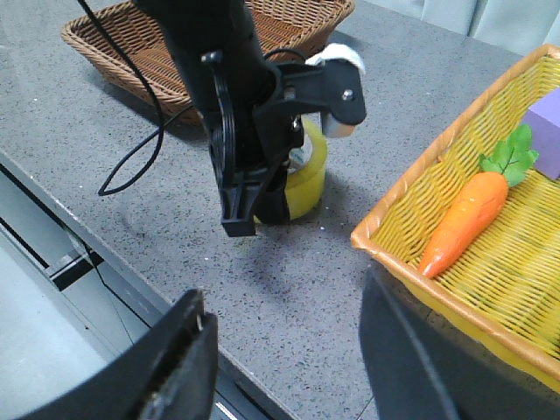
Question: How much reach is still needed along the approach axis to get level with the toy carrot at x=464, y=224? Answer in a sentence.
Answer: Ignoring sideways offset, the toy carrot at x=464, y=224 is ahead of the fingertips along the gripper's pointing direction by 9.7 inches.

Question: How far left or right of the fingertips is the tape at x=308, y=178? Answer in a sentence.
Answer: The arm's lateral step to align the jaws with the tape at x=308, y=178 is 0.9 inches right.

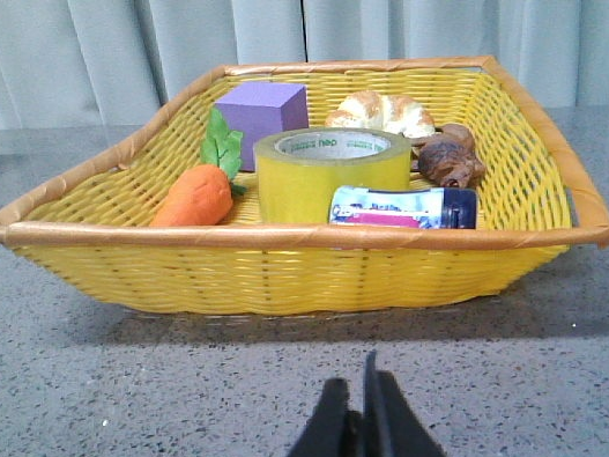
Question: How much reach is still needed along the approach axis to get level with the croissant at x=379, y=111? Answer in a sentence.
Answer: Ignoring sideways offset, the croissant at x=379, y=111 is ahead of the fingertips along the gripper's pointing direction by 15.9 inches.

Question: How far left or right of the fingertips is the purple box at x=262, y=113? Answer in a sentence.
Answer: The arm's lateral step to align the jaws with the purple box at x=262, y=113 is 3.0 inches left.

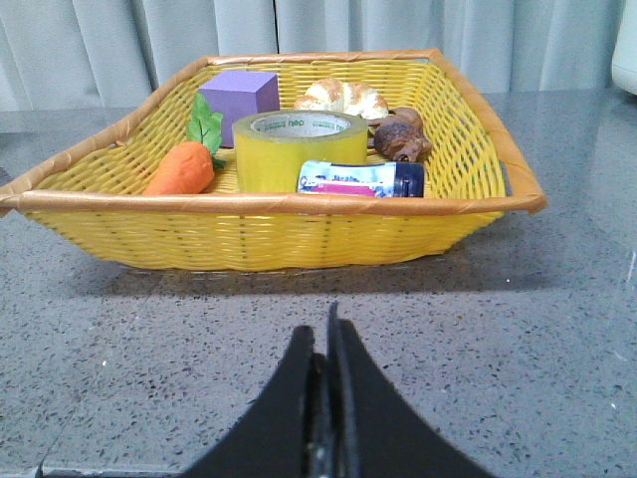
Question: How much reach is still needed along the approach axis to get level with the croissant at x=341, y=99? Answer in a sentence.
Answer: Ignoring sideways offset, the croissant at x=341, y=99 is ahead of the fingertips along the gripper's pointing direction by 15.9 inches.

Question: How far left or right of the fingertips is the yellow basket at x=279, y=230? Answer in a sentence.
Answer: The arm's lateral step to align the jaws with the yellow basket at x=279, y=230 is 0.9 inches left.

